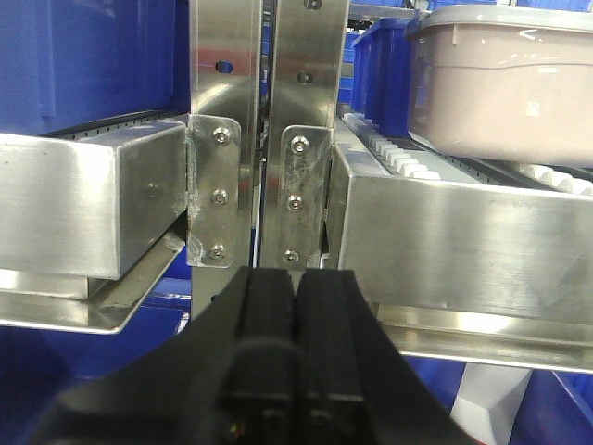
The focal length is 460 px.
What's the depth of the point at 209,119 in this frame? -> 32.9 centimetres
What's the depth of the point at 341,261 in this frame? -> 23.7 centimetres
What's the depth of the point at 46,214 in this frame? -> 22.1 centimetres
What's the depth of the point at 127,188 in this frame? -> 22.9 centimetres
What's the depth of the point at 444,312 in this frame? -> 25.4 centimetres
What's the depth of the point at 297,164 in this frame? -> 35.0 centimetres
